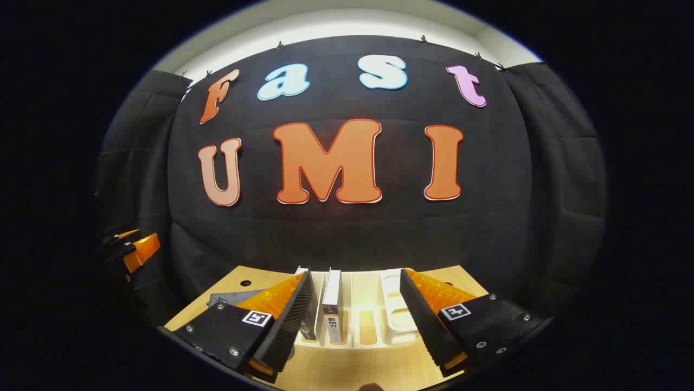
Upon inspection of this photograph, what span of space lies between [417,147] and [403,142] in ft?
0.160

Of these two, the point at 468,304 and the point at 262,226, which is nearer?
the point at 468,304

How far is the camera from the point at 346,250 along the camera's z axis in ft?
2.103

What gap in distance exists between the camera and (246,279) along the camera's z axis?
24.96 inches

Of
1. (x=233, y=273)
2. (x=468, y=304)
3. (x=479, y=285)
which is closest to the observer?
(x=468, y=304)

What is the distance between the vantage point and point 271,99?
492 millimetres

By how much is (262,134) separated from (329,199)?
0.352 metres

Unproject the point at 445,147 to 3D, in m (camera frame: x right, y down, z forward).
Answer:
(0.329, -0.199, 0.500)

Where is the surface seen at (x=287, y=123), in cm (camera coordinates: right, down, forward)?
(-20.3, -29.3, 51.1)

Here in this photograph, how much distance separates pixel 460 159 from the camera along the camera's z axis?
510 millimetres

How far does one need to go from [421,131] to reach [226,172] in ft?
2.399

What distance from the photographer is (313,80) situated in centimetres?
47.0

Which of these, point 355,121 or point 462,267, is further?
point 462,267

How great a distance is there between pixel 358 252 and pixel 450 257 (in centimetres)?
42.6

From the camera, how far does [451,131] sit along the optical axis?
0.489 m

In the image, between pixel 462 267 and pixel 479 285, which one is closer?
pixel 479 285

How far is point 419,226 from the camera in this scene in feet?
1.958

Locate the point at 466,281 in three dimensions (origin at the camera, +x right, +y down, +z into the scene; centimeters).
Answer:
(51.4, 39.8, 54.8)

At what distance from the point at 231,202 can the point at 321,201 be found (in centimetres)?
38.0

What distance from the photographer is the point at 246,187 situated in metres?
0.571

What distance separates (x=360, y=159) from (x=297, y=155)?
20.0 cm

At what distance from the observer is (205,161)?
1.744 ft

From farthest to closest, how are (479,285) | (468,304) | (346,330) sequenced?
(479,285) > (346,330) > (468,304)
